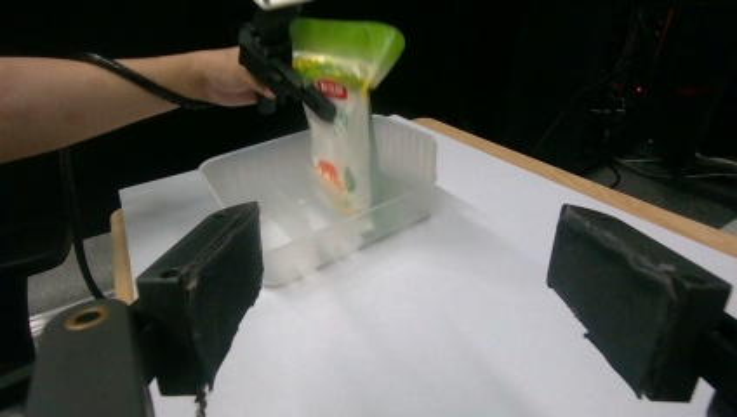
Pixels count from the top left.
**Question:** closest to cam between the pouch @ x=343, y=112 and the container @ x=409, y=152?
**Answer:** the pouch

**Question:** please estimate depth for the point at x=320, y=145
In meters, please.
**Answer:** roughly 0.423 m

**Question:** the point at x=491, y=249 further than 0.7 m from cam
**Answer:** nope

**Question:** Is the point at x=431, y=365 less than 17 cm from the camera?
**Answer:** nope

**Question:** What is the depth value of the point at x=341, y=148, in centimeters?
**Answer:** roughly 39.1 cm

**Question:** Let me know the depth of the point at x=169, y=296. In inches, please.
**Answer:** roughly 2.4 in

